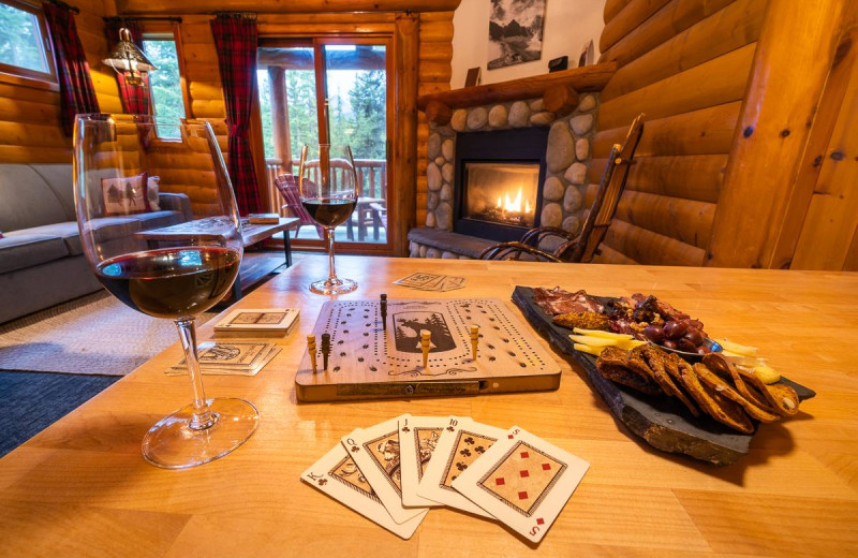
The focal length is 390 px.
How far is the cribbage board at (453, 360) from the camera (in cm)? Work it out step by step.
Opposite edges: (294, 376), (560, 366)
True size ≈ 34.3 cm
Size in pixels = √((560 - 294)² + (376 - 366)²) = 266 px
Distance = focal length × true size / size in pixels = 390 × 34.3 / 266 = 50.3 cm
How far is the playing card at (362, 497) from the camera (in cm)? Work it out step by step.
Opposite edges: (317, 460), (421, 522)
True size ≈ 10.5 cm
Size in pixels = √((421 - 317)² + (522 - 460)²) = 121 px
Distance = focal length × true size / size in pixels = 390 × 10.5 / 121 = 33.8 cm
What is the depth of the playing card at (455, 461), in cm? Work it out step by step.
Opposite edges: (480, 423), (454, 508)
True size ≈ 8.5 cm
Size in pixels = √((480 - 454)² + (508 - 423)²) = 89 px
Distance = focal length × true size / size in pixels = 390 × 8.5 / 89 = 37.2 cm
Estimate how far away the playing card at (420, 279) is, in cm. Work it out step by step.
Opposite edges: (394, 281), (441, 281)
True size ≈ 10.6 cm
Size in pixels = 441 - 394 = 47 px
Distance = focal length × true size / size in pixels = 390 × 10.6 / 47 = 88.0 cm
